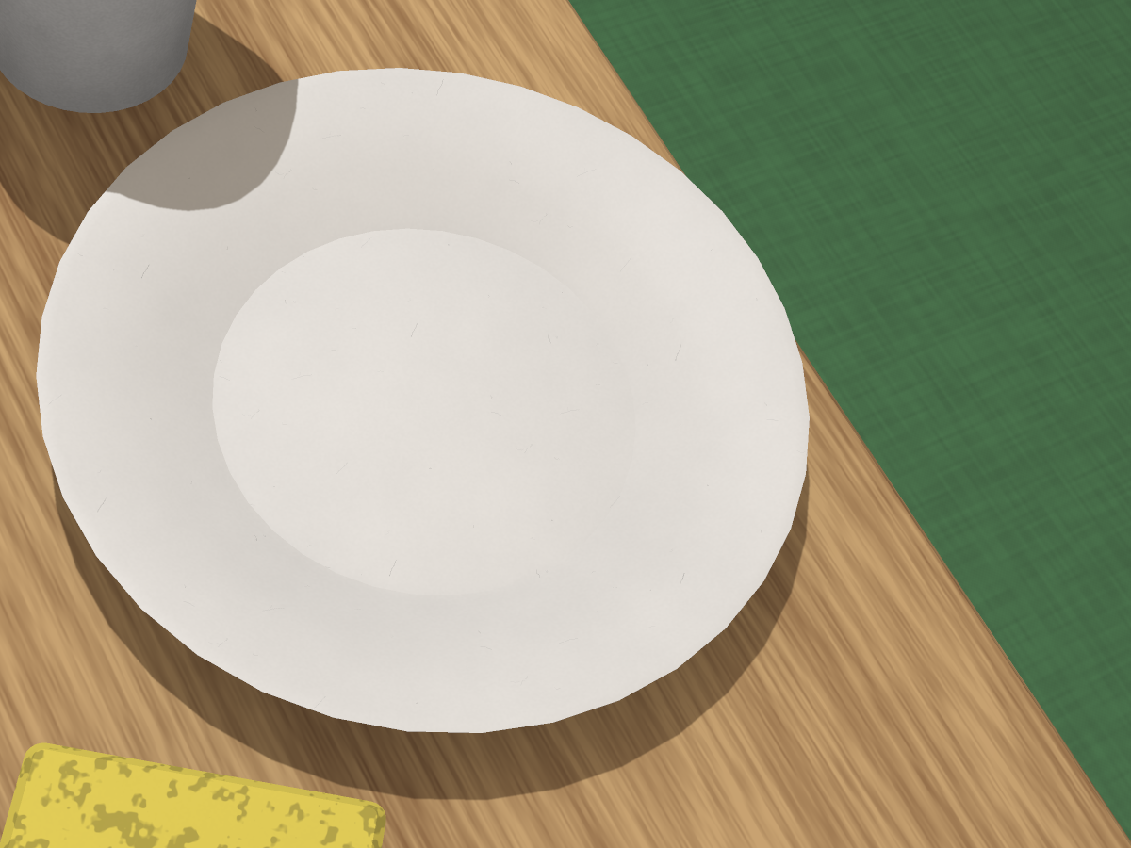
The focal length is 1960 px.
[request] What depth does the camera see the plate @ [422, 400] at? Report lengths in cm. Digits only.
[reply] 45.3
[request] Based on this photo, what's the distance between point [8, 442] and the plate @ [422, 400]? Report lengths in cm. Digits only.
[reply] 9.3
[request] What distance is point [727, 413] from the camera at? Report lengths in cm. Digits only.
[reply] 45.6
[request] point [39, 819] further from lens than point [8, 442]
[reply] no
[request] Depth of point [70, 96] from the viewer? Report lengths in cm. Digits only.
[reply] 47.4
